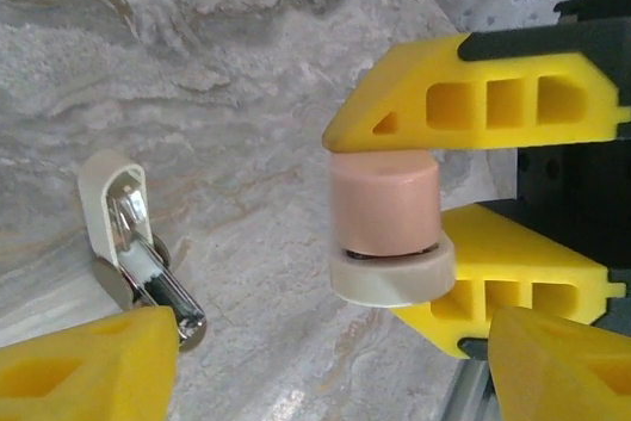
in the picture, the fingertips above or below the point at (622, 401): above
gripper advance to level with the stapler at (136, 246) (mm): 116
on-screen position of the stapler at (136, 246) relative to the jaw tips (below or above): above
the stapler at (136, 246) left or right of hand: left
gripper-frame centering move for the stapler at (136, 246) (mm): 95 left, 65 down
